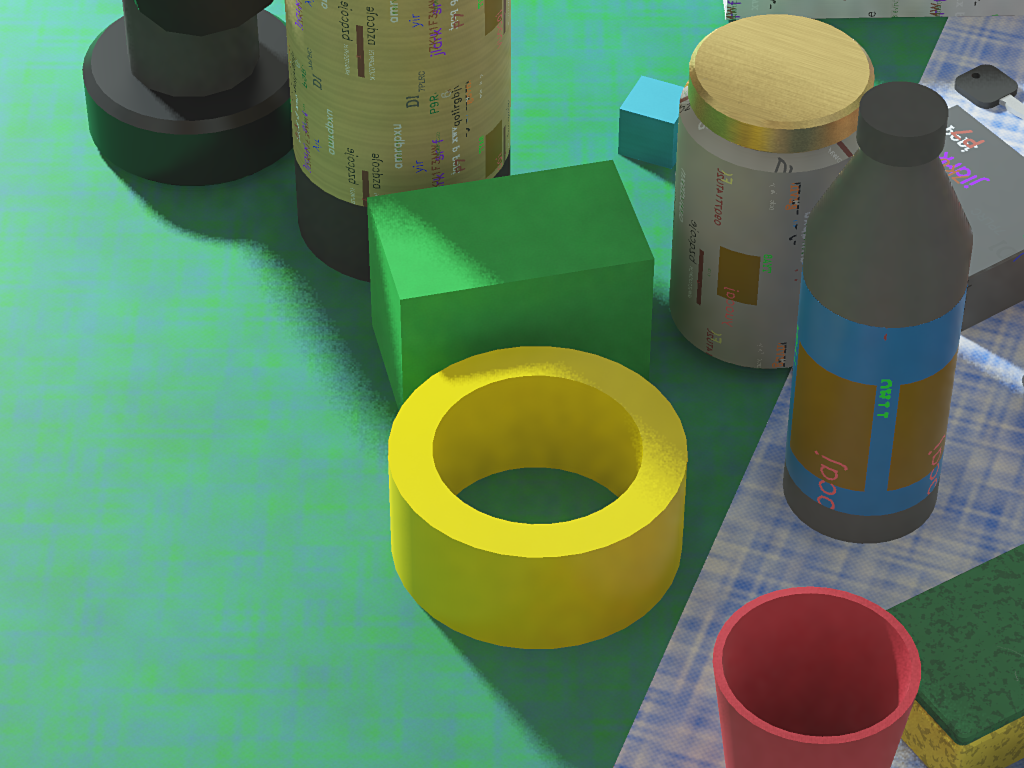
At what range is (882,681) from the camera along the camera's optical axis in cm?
101.1

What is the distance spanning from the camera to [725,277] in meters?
1.16

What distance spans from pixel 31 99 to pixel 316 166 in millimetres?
175

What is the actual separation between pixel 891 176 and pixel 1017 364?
195 millimetres

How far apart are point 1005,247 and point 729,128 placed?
5.90 inches

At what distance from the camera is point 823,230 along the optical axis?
105.2 centimetres

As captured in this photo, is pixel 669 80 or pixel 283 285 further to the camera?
pixel 669 80

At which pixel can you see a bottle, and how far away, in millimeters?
[878,327], 1055 millimeters

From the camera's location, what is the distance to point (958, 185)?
1.23m

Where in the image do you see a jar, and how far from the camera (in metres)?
(757, 177), 1.125 metres

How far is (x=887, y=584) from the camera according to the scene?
1.11m

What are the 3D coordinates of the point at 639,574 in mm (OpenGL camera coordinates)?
(45, -68, -1086)

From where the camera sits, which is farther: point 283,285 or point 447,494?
point 283,285

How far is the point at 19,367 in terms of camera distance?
3.931 feet

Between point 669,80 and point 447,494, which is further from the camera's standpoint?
point 669,80

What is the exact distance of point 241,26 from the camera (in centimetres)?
125.6

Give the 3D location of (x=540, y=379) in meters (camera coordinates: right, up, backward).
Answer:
(0.011, 0.002, -1.127)

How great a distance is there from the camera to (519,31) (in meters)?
1.36

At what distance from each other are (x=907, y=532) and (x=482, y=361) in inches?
6.69
